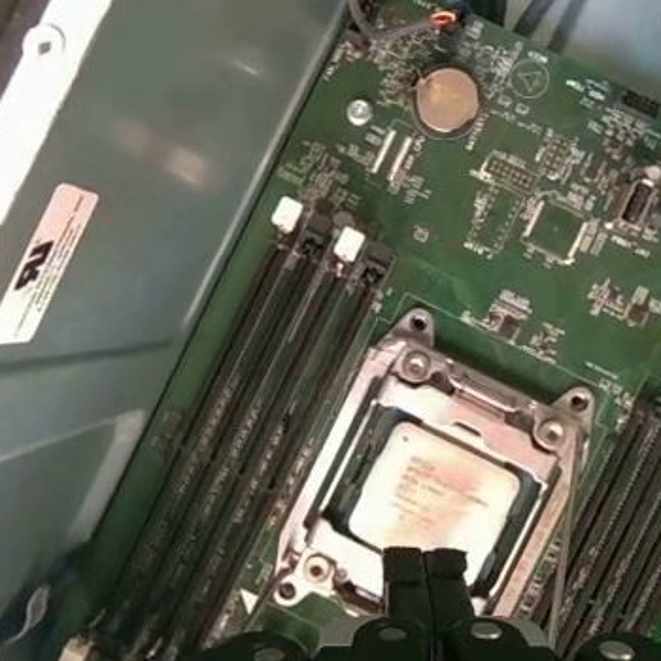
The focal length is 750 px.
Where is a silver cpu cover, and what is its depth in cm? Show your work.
Pixel: (440, 456)
Edges: (325, 445), (547, 547)
Size in pixels = sqrt((547 - 325)**2 + (547 - 445)**2) = 244 px
True size ~ 7.6 cm
Depth = focal length * true size / size in pixels = 750 * 7.6 / 244 = 23.4 cm
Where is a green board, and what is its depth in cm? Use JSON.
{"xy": [558, 295], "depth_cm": 23.6}
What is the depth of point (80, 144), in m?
0.122
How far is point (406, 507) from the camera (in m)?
0.227
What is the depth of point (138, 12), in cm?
12.1
